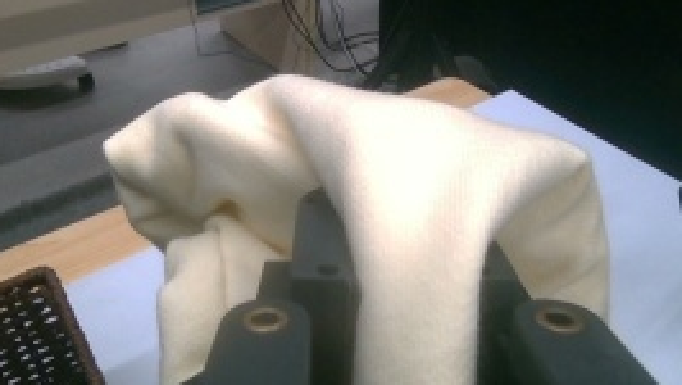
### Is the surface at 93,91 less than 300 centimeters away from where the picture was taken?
Yes.

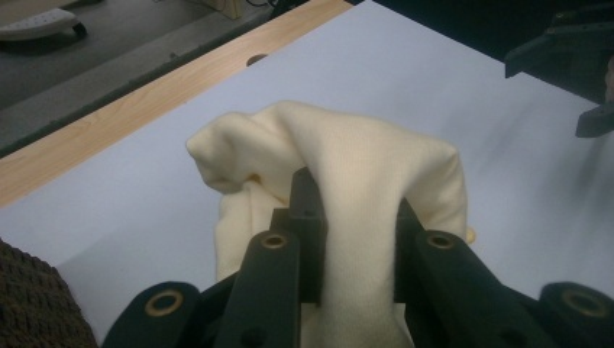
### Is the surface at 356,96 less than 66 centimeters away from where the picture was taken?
Yes.

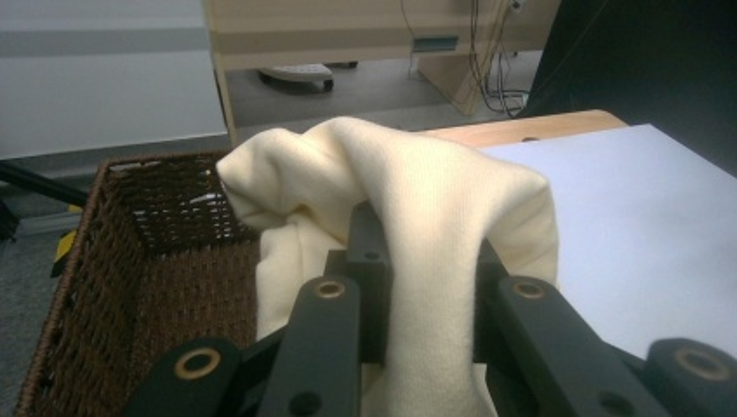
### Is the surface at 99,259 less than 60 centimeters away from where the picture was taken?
Yes.

